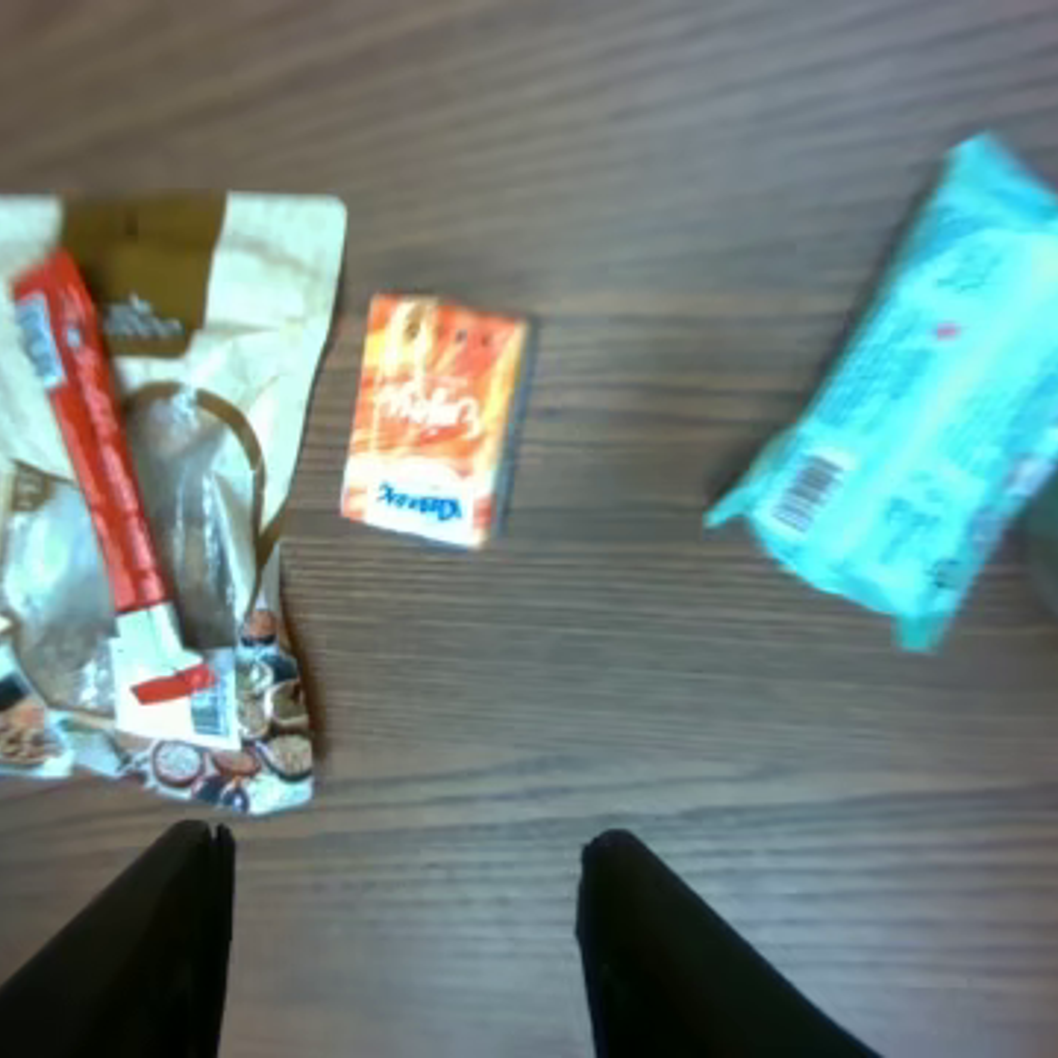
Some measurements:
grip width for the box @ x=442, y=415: 5.2 cm
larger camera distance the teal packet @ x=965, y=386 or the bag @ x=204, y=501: The bag
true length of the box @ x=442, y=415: 7.6 cm
